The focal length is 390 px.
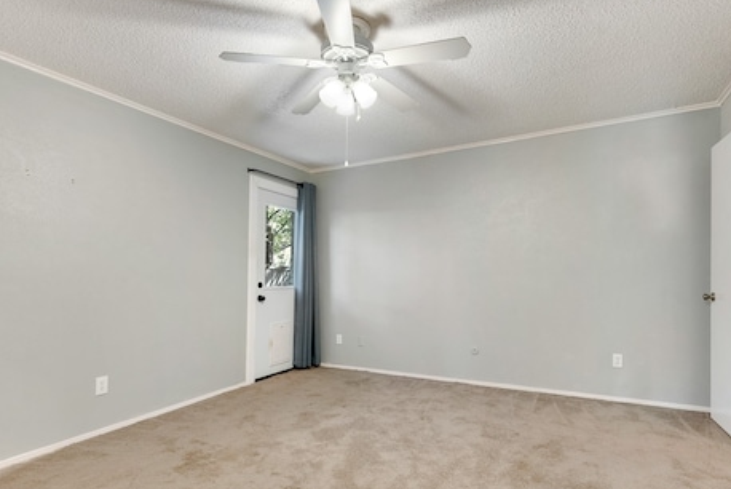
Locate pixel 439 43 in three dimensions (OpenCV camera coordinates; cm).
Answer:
(33, -86, 178)

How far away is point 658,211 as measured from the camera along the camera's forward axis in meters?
3.23

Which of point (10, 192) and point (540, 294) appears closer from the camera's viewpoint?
point (10, 192)

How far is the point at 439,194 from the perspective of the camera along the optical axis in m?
4.17

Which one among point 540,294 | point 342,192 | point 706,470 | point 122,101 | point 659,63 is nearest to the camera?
point 706,470

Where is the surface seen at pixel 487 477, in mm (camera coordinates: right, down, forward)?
(677, 1291, 2028)

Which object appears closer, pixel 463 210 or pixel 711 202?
pixel 711 202

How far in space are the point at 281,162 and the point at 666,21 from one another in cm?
353

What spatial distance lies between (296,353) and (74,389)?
2.28 metres

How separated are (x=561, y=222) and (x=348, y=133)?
7.00ft

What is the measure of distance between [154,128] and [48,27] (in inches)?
41.4

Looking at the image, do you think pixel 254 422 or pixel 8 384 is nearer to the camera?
pixel 8 384

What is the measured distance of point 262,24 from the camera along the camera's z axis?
2175mm

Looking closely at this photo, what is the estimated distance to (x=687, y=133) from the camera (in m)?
3.19

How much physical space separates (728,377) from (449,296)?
2206 mm

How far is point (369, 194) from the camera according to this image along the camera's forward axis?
459 centimetres

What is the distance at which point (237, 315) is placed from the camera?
3820 mm

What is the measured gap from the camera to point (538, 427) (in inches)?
106

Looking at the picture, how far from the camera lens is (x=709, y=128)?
3128 mm

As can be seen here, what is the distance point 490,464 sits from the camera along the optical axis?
2.17 meters

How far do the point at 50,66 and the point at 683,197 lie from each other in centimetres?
466

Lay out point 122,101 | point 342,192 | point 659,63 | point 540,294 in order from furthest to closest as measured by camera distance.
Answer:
1. point 342,192
2. point 540,294
3. point 122,101
4. point 659,63

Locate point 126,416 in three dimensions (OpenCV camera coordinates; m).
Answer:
(-1.79, 1.30, 2.83)
